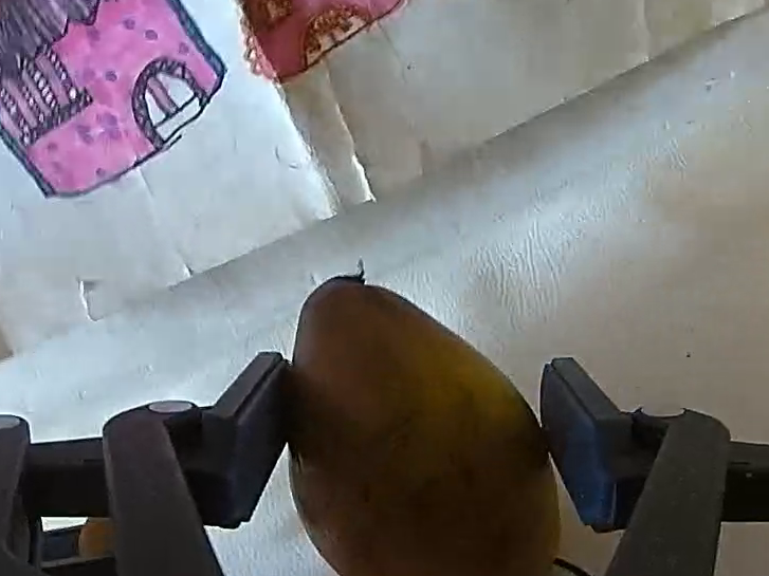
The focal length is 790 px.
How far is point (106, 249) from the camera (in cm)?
23.2
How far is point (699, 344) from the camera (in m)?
0.19
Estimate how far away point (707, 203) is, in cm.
22.4
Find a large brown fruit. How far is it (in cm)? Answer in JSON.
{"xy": [421, 479], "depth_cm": 11.6}
